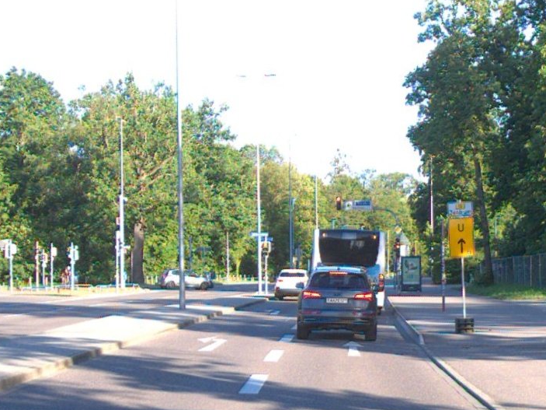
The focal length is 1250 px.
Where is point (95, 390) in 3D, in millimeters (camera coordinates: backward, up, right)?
(-16401, -2308, -2298)

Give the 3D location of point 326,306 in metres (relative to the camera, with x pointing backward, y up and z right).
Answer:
(-28.33, -2.17, 1.21)

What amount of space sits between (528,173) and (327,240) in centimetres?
3003

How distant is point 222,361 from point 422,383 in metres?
4.92

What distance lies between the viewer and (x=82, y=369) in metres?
19.7

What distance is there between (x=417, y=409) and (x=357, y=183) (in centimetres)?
6431

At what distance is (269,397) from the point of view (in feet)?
52.5

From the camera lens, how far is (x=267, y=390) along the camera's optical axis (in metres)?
17.2

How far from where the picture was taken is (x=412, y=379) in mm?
19148

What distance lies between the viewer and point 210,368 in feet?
67.1

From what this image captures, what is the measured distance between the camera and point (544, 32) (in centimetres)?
5933

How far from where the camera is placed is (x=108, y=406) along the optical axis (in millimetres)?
14634

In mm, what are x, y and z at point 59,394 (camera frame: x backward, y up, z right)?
(-15952, -2277, -2699)

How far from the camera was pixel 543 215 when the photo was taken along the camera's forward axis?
2919 inches

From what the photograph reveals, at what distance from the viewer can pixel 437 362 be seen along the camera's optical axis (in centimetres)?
2310
